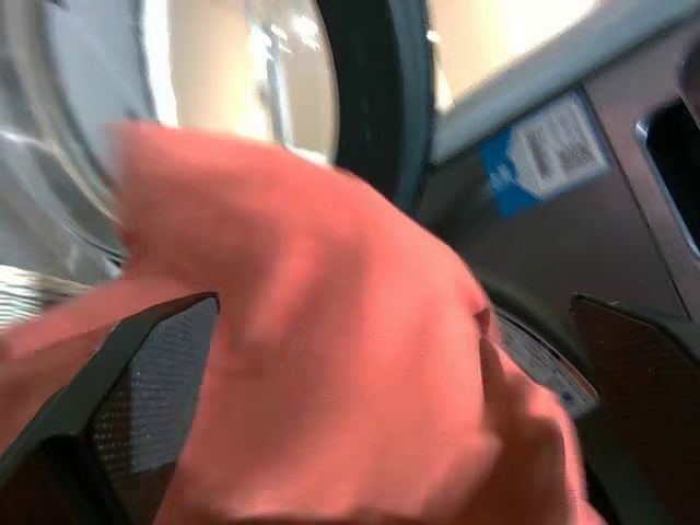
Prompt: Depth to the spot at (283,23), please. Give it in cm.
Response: 26.3 cm

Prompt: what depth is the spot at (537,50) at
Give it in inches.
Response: 11.0 in

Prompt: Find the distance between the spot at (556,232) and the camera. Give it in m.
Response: 0.278 m

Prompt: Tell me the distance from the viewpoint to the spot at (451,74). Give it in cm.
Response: 32.1 cm

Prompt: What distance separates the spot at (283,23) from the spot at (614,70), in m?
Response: 0.208 m

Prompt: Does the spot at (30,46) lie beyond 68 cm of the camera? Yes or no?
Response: no

